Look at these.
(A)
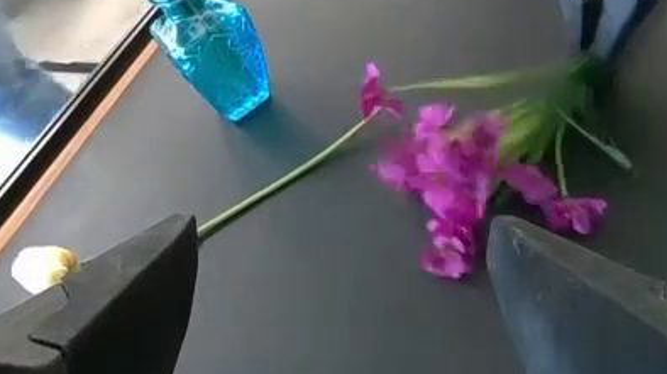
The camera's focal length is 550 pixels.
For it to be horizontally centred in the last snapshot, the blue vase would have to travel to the right.
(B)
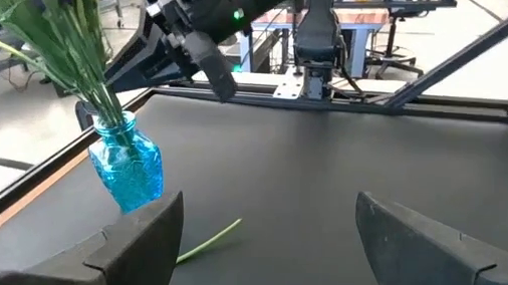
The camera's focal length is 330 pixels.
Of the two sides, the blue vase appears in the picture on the left.
